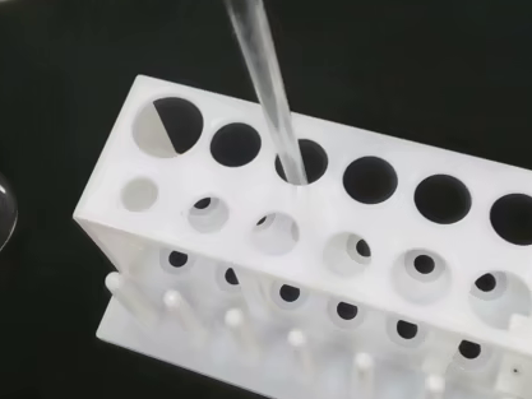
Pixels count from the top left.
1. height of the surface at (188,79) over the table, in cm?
0.0
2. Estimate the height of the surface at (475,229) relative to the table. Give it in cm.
9.0
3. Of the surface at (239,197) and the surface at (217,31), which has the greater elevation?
surface at (239,197)
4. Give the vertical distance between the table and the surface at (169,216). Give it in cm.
9.0
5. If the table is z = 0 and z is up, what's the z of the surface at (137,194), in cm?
8.3
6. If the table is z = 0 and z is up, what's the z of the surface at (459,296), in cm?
9.0
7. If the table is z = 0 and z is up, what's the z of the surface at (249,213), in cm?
9.1
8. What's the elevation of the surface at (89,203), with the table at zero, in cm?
9.0
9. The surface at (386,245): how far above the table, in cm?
9.1
